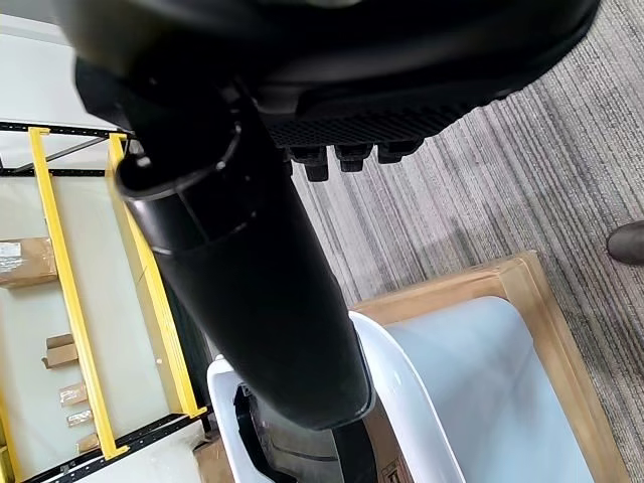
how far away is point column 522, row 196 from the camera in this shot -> 19.4 inches.
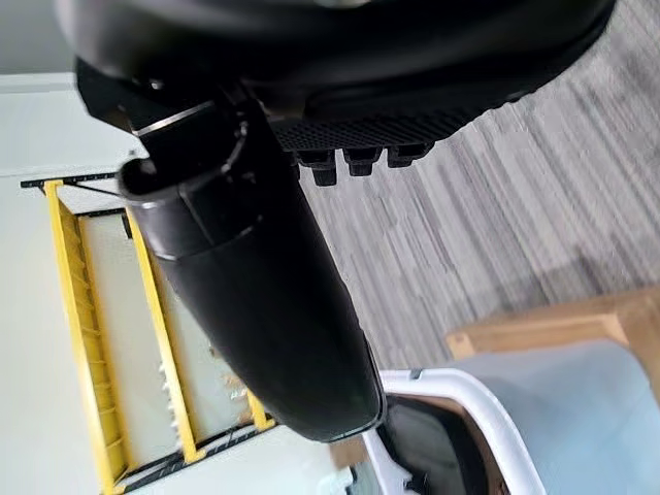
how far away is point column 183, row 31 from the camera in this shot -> 1.8 inches.
